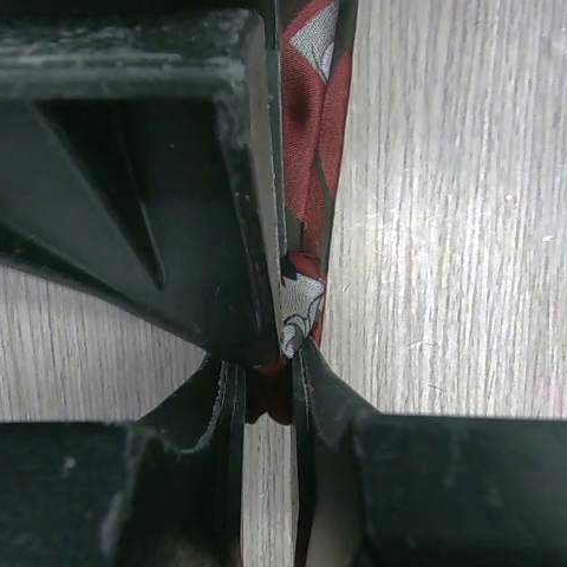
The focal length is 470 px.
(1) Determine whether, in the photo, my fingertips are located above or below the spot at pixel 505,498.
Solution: above
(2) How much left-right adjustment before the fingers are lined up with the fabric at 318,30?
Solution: 0.016 m right
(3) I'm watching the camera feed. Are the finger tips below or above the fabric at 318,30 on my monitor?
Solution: below
